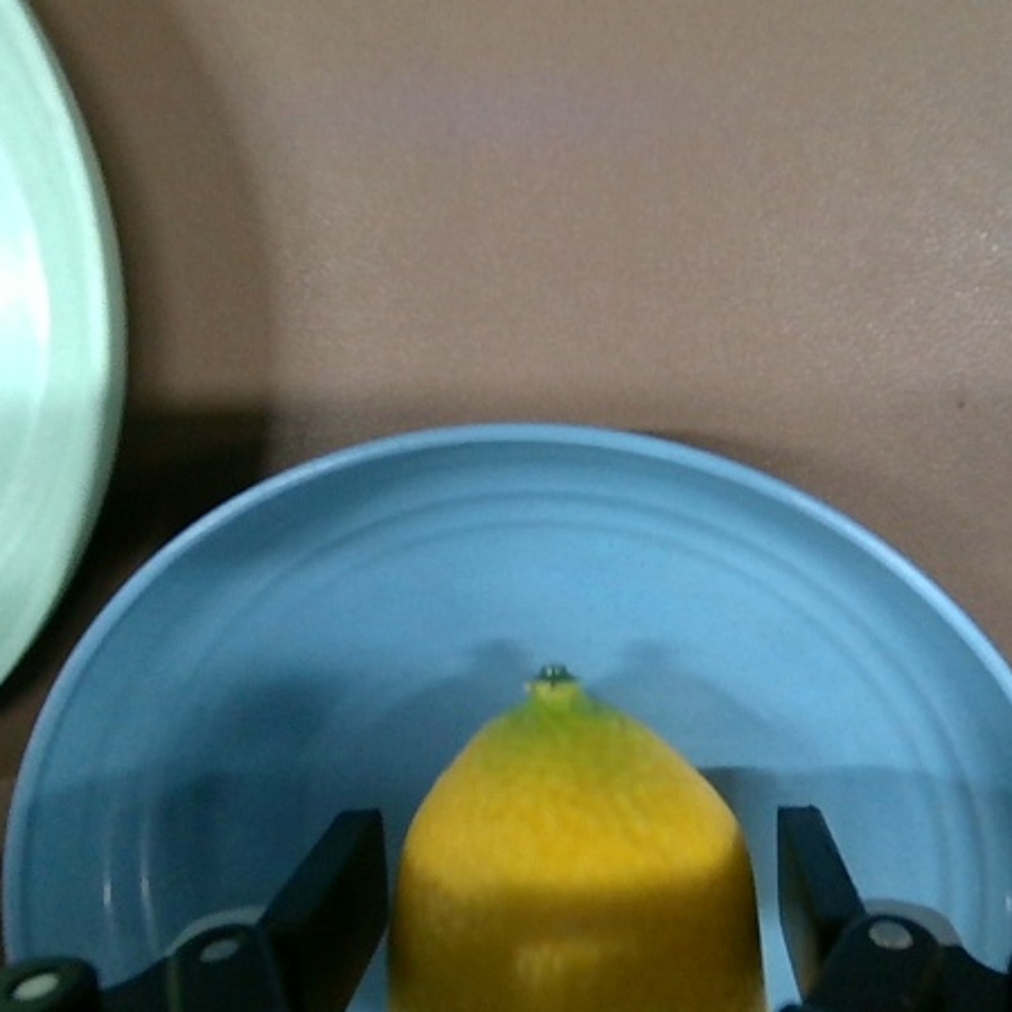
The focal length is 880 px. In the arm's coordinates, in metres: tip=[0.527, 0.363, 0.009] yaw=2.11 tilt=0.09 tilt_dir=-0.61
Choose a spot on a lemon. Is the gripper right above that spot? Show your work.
Lemon: at (580, 875)
Where the gripper would land: (581, 834)
Offset right in the image ≈ 0.006 m
Offset up in the image ≈ 0.018 m, after correcting for the viewing angle (in raw pixels, the point is below the landing spot)
Image right, in the arm's axes = (cos(yaw), sin(yaw)) = (cos(2.11), sin(2.11)) = (-0.513, 0.858)
Image up, in the arm's axes = (-sin(yaw), cos(yaw)) = (-0.858, -0.513)
Move = offset right × image right + offset up × image up = 0.006 × (-0.513, 0.858) + 0.018 × (-0.858, -0.513) = (-0.019, -0.004) m
Target = tip + move = (0.527, 0.363) + (-0.019, -0.004) = (0.508, 0.359) m
Distance to move = √((-0.019)² + (-0.004)²) = 0.019 m
Lined up (within 0.02 m)? 0.019 < 0.02, so yes
